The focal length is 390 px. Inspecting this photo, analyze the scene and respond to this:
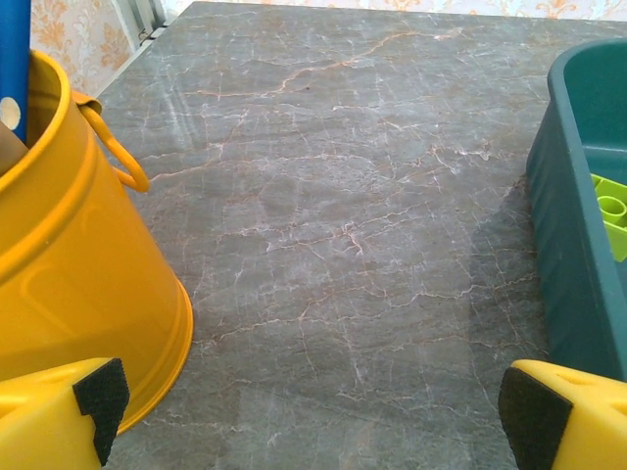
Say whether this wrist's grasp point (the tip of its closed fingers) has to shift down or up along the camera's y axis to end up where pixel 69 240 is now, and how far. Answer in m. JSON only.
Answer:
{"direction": "up", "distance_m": 0.034}

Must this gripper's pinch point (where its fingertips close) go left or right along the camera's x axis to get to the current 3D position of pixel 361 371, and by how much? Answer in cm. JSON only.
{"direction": "right", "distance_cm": 2.1}

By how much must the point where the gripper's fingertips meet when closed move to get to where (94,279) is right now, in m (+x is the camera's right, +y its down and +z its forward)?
(-0.062, -0.022, 0.015)

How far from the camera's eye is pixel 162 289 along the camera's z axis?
0.149 m

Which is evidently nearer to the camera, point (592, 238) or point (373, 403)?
point (592, 238)

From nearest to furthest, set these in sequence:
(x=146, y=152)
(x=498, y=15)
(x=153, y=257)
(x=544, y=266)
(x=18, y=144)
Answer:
(x=18, y=144)
(x=153, y=257)
(x=544, y=266)
(x=146, y=152)
(x=498, y=15)

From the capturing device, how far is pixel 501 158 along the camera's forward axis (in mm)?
243

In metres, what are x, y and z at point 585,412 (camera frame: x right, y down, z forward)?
(0.049, 0.031, 0.067)

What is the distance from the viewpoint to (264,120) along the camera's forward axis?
0.279 metres

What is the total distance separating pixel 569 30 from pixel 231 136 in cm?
32.1

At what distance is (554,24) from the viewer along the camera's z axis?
35.3 centimetres

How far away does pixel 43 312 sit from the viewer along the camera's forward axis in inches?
3.85

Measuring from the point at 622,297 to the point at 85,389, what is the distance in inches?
5.48

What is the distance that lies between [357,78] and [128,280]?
252 millimetres

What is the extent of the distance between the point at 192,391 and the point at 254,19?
14.42 inches

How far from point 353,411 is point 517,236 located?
0.127 meters

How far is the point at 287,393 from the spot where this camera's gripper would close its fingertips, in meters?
0.073

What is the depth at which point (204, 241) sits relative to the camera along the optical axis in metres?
0.211

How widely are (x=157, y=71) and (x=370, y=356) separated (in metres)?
0.300

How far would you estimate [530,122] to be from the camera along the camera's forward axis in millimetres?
264

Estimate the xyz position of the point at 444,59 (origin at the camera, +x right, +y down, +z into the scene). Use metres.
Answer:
(0.114, -0.149, 0.323)

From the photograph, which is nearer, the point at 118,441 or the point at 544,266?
the point at 118,441

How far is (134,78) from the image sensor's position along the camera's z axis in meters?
0.326

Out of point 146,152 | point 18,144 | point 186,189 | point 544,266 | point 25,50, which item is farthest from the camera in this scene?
point 146,152

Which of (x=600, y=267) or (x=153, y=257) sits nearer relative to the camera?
(x=600, y=267)

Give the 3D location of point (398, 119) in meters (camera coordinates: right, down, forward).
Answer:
(0.063, -0.082, 0.273)

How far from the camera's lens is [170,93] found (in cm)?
30.9
